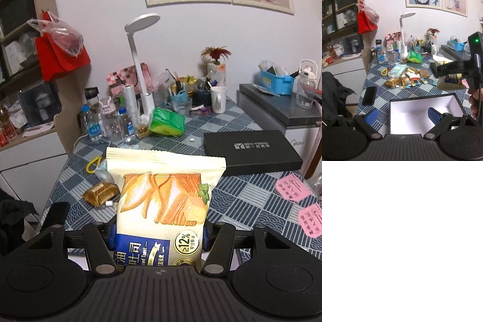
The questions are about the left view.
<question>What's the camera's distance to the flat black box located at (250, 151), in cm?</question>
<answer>56.4 centimeters.</answer>
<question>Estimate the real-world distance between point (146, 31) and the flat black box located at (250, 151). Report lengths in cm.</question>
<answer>90.3 centimeters.</answer>
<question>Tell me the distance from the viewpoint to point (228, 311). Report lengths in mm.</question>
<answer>35 millimeters.</answer>
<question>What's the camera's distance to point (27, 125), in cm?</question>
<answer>96.2 centimeters.</answer>
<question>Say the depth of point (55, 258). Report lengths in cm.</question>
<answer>5.5 centimeters.</answer>
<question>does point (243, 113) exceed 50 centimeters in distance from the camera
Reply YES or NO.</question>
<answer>YES.</answer>
